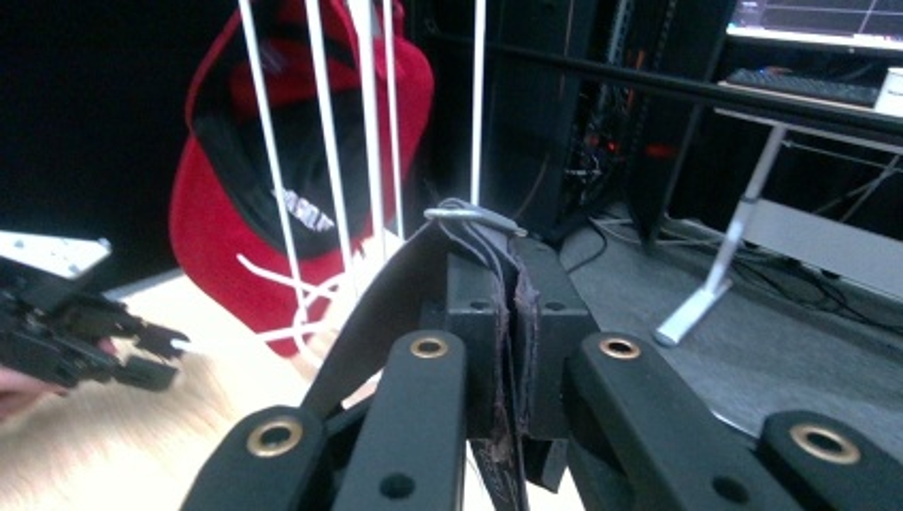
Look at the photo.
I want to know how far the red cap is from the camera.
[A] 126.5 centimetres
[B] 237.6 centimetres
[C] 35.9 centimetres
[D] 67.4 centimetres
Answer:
C
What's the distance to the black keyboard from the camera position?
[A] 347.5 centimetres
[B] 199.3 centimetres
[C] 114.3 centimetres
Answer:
C
